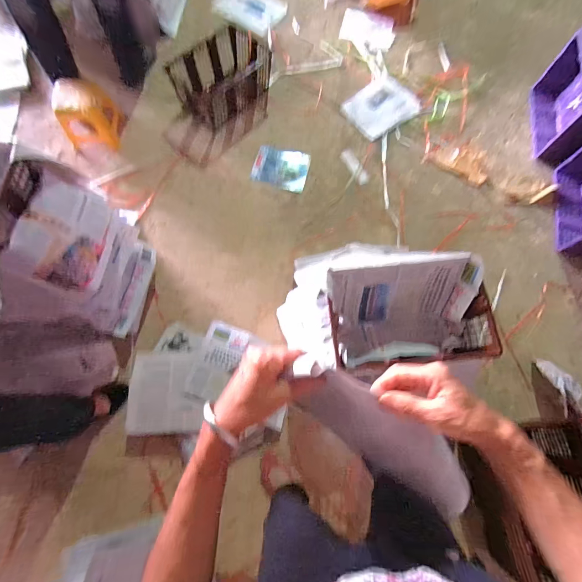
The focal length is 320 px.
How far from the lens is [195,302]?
1.260 metres

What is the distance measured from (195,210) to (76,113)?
2.087 feet

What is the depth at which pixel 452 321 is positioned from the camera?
987 millimetres

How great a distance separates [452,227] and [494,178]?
17.44 inches

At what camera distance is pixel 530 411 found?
1.201 metres

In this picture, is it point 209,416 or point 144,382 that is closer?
point 209,416

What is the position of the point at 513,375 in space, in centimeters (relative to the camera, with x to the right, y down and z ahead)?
(85.2, 32.6, 122.2)

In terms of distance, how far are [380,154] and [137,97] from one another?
3.986 ft

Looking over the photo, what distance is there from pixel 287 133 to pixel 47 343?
1.371m

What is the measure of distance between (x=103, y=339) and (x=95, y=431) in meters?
0.329

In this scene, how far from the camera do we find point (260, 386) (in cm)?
32.9

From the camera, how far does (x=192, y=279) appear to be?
129.6 centimetres

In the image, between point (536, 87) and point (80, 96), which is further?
point (536, 87)

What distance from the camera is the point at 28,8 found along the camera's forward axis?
1.253m

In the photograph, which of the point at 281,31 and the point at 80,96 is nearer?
the point at 80,96

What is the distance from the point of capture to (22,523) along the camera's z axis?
1.071 m

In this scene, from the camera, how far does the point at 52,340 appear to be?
1.102 meters

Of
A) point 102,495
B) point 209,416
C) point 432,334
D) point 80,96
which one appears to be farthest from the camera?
point 80,96

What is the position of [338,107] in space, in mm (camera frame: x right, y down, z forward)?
(246, -941, 1635)

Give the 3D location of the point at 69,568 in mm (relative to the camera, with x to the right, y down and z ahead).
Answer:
(-708, 889, 1021)

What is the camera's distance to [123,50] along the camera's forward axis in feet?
5.003

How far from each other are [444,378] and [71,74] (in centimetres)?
195.2

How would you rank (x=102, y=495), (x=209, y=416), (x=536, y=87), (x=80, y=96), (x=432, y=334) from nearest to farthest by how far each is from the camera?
1. (x=209, y=416)
2. (x=432, y=334)
3. (x=102, y=495)
4. (x=80, y=96)
5. (x=536, y=87)
